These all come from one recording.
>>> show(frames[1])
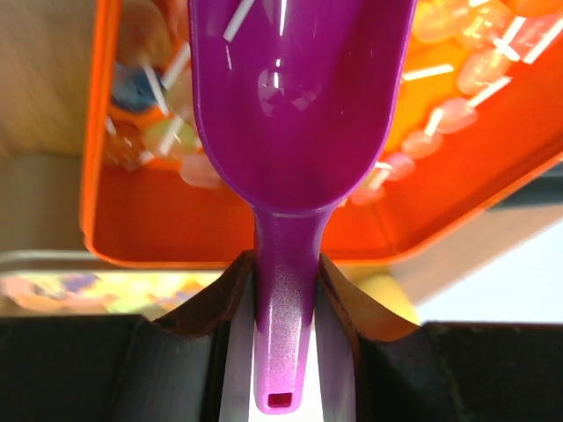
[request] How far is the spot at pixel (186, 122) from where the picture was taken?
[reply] 5.9 inches
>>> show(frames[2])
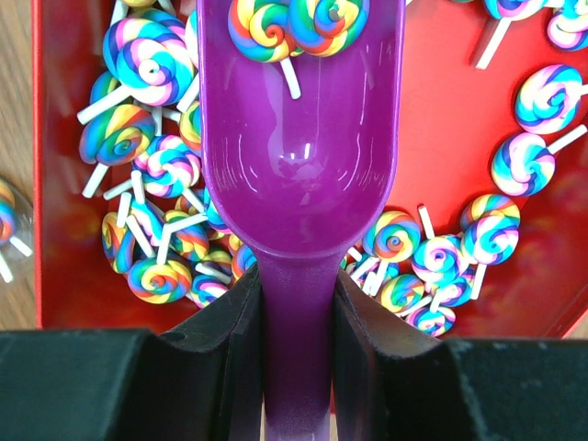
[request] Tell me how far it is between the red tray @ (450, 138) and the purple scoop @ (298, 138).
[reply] 2.7 inches
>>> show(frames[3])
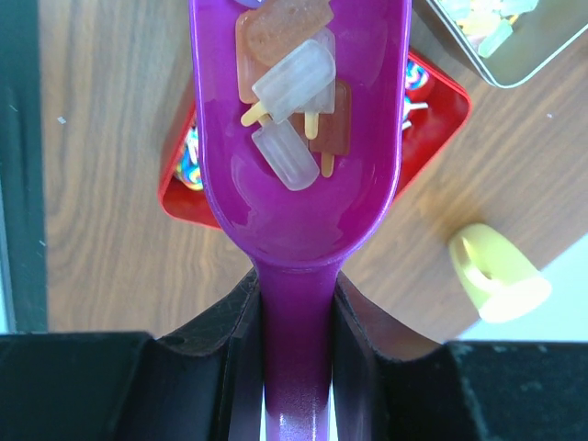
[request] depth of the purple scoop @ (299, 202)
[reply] 4.6 inches
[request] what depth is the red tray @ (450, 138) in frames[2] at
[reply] 6.0 inches
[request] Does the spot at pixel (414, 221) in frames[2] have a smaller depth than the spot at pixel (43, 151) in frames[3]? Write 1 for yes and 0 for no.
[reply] 1
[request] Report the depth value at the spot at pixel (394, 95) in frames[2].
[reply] 4.0 inches
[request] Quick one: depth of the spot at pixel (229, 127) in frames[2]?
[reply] 4.5 inches
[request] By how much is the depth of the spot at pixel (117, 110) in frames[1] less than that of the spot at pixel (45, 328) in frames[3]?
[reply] 11.4 inches
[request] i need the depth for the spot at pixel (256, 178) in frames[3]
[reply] 4.6 inches
